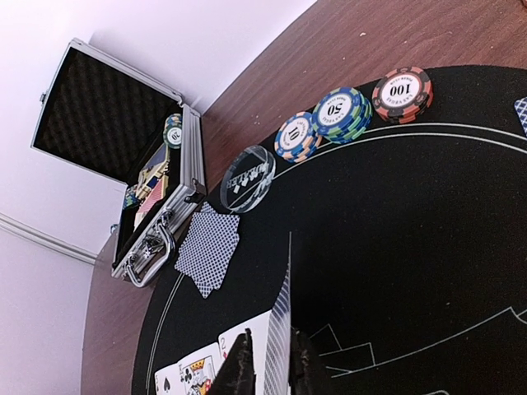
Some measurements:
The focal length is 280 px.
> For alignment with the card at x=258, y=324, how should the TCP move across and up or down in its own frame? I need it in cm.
0.7 to the left, then 5.4 down
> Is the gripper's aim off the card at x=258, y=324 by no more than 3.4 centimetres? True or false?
false
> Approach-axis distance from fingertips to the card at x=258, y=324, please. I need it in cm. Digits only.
5.5
